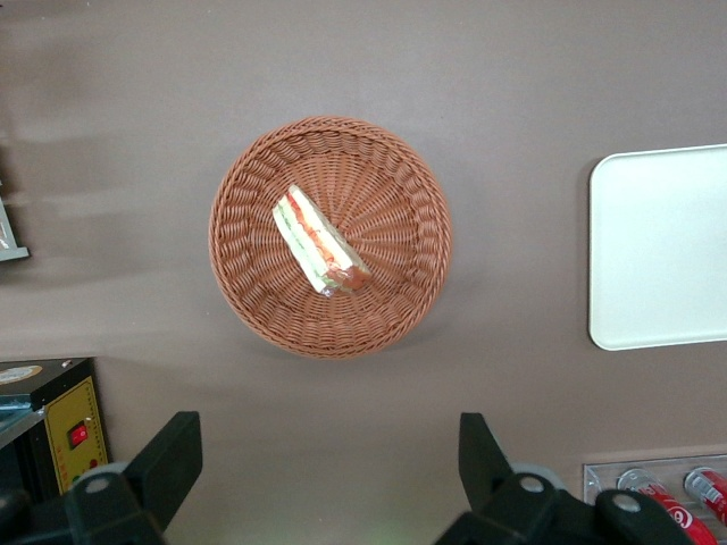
The reddish-brown woven basket @ column 372, row 186 measures 11 inches across.
The range from the camera to the reddish-brown woven basket @ column 372, row 186 is 22 inches.
